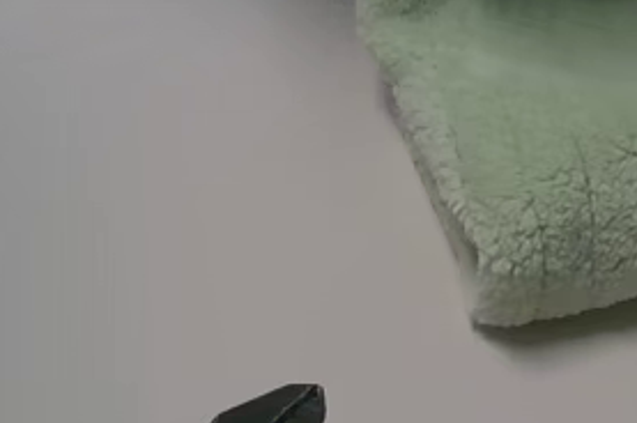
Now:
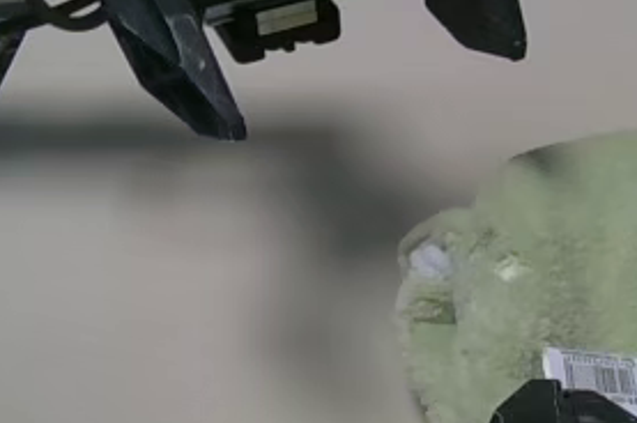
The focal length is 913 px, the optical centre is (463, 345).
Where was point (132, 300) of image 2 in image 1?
out of view
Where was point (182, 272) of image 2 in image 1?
out of view
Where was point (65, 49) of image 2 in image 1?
out of view
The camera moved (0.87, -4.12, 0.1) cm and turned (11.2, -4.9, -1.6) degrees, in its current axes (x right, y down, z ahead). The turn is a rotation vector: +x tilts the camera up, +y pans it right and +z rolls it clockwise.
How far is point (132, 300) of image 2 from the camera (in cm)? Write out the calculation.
Match in image 1: out of view, so can't triangulate
Depth ≈ 29.9 cm
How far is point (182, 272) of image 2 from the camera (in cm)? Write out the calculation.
Match in image 1: out of view, so can't triangulate
Depth ≈ 31.2 cm
